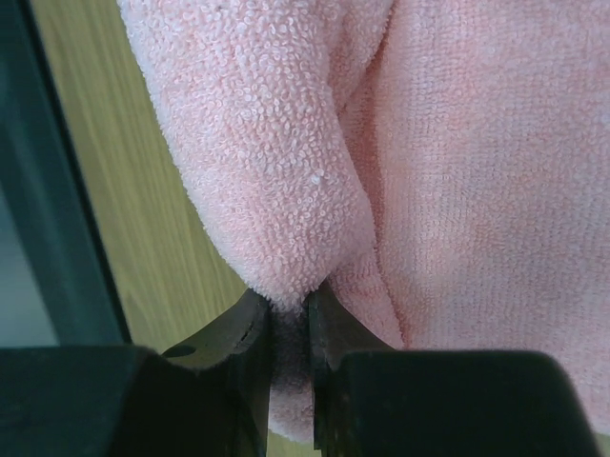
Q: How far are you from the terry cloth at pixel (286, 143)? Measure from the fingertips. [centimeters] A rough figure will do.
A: 6 centimetres, roughly.
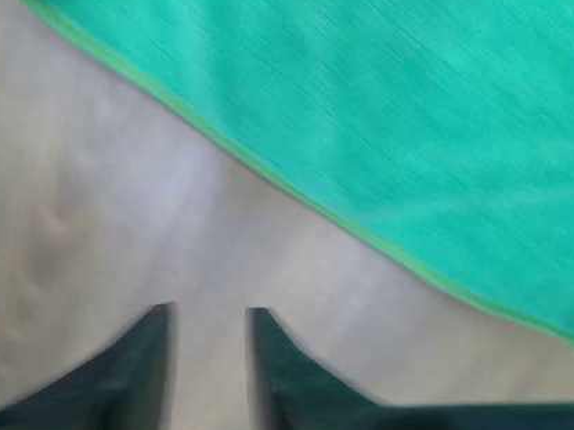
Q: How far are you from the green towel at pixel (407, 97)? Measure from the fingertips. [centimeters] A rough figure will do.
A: 11 centimetres, roughly.
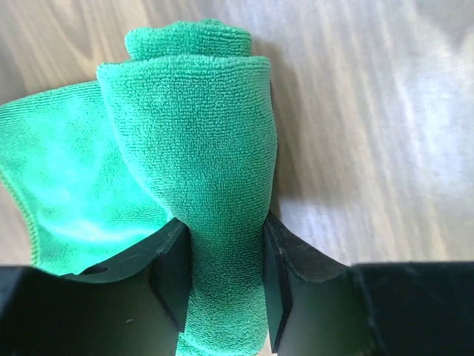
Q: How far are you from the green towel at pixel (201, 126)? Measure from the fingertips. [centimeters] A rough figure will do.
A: 6 centimetres, roughly.
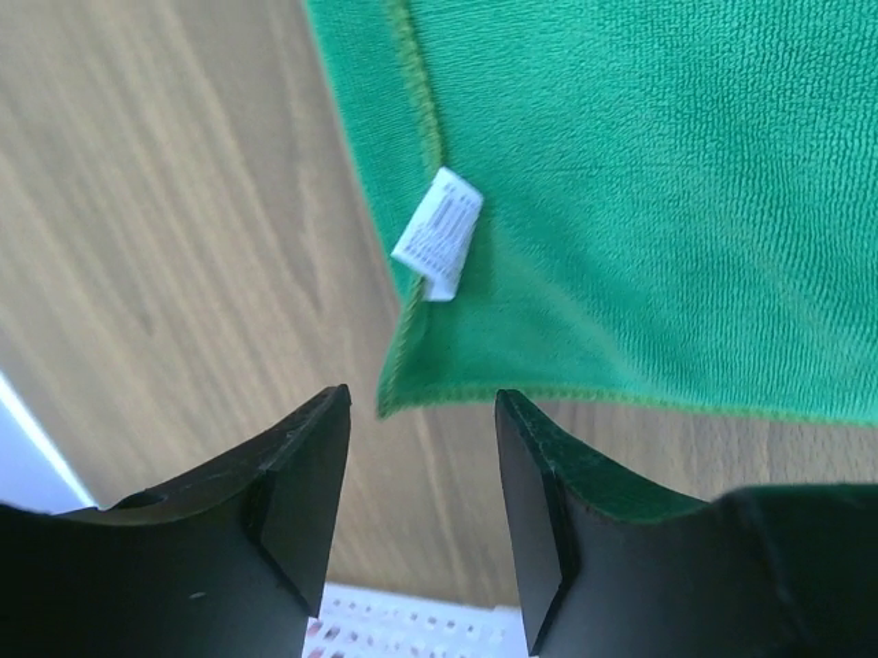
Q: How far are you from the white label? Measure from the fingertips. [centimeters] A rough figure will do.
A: 4 centimetres, roughly.
